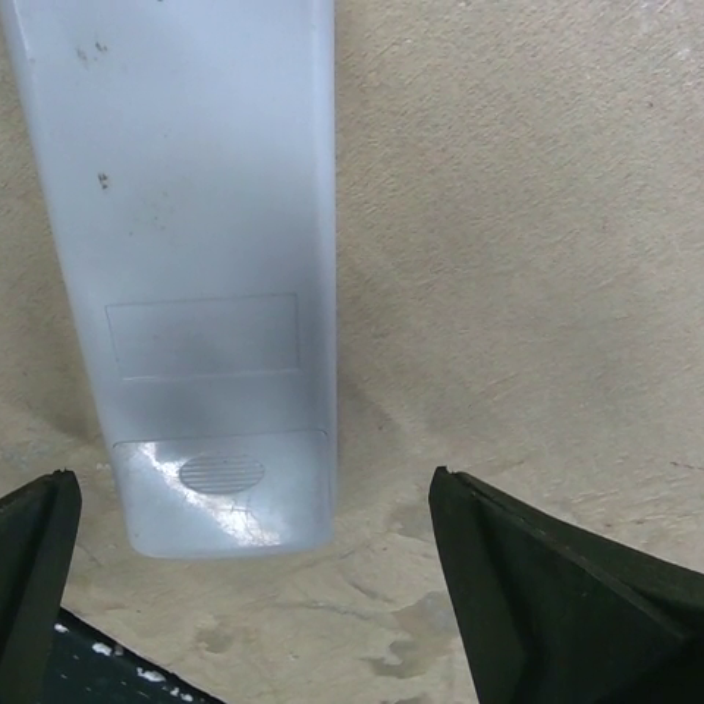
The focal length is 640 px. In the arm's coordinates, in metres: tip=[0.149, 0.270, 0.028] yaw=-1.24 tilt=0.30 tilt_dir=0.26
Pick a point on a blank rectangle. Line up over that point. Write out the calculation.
Blank rectangle: at (223, 336)
Where the gripper would land: (255, 473)
Offset right in the picture ≈ -0.006 m
Offset up in the picture ≈ 0.036 m
Picture right, in the arm's axes = (cos(yaw), sin(yaw)) = (cos(-1.24), sin(-1.24)) = (0.325, -0.946)
Picture up, in the arm's axes = (-sin(yaw), cos(yaw)) = (0.946, 0.325)
Move = offset right × picture right + offset up × picture up = -0.006 × (0.325, -0.946) + 0.036 × (0.946, 0.325) = (0.032, 0.017) m
Goal = tip + move = (0.149, 0.270) + (0.032, 0.017) = (0.181, 0.287) m
Distance to move = √(0.032² + 0.017²) = 0.036 m
Lined up to begin with (within 0.02 m)? 0.036 ≥ 0.02, so no
